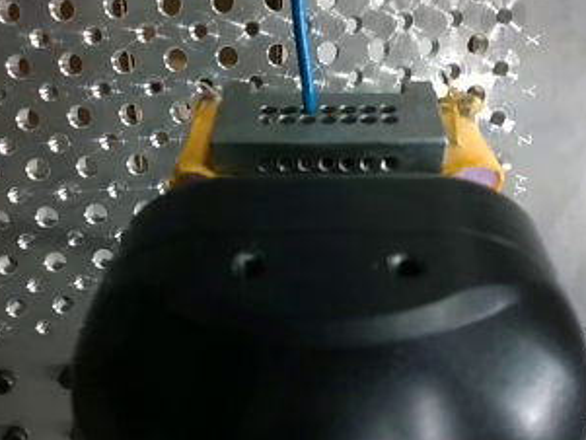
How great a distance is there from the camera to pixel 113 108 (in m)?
0.236

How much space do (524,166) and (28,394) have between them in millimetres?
246

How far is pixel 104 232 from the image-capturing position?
251 mm

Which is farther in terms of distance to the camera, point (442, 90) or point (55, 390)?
point (55, 390)

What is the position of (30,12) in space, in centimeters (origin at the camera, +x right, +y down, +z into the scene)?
(-9.9, -7.8, 22.5)

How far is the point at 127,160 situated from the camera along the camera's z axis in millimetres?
243

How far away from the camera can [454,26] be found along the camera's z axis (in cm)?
23.5

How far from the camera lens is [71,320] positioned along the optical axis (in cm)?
26.2

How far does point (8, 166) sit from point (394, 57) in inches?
6.38

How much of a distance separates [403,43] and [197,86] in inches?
3.33

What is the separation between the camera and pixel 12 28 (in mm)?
226

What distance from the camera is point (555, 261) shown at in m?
0.268

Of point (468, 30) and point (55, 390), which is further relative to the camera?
point (55, 390)

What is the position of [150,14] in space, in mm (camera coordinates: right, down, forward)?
(-54, -79, 227)

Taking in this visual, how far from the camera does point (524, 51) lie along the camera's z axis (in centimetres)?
23.9

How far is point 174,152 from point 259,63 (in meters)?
0.051
